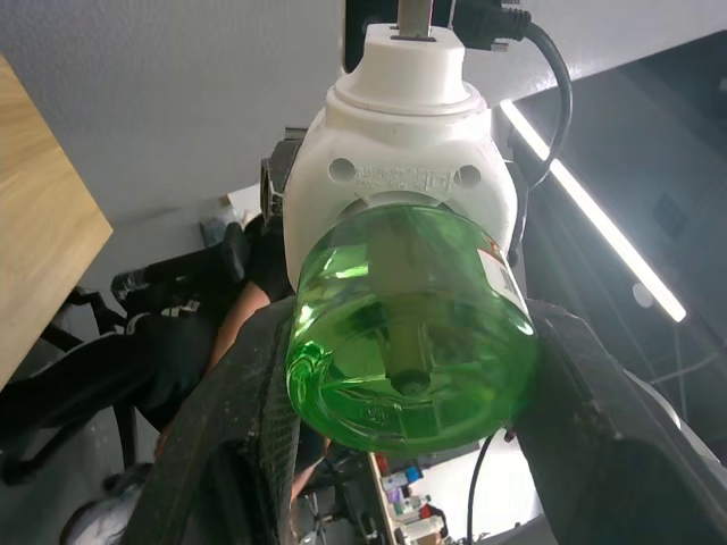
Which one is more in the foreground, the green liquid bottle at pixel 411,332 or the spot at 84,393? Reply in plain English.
the green liquid bottle at pixel 411,332

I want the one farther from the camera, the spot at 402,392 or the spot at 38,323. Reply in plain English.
The spot at 38,323 sits farther back.

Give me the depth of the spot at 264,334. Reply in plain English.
Close to 0.077 meters.

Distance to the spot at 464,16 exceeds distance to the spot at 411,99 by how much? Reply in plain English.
Depth difference is 0.082 meters.

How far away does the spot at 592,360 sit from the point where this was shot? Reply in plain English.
The camera is 0.067 meters from the spot at 592,360.

